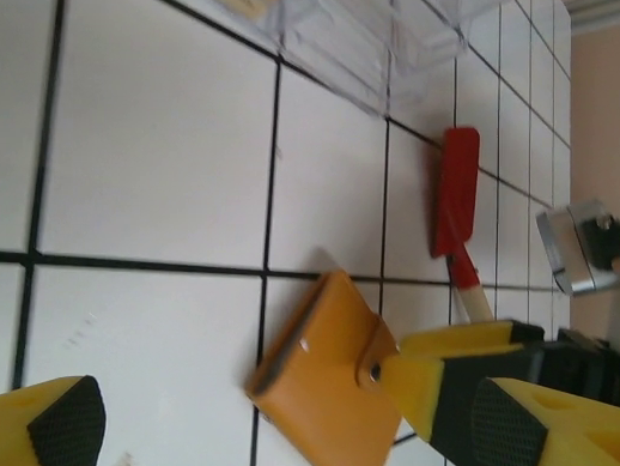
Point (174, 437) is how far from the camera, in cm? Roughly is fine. It's roughly 17 centimeters from the lens.
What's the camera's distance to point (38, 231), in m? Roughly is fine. Depth: 0.14 meters.
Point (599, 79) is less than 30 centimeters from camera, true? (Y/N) N.
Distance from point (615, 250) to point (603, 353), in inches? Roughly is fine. It's about 2 inches.
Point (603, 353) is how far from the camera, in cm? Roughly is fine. Roughly 19 centimeters from the viewpoint.
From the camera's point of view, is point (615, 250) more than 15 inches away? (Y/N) N.
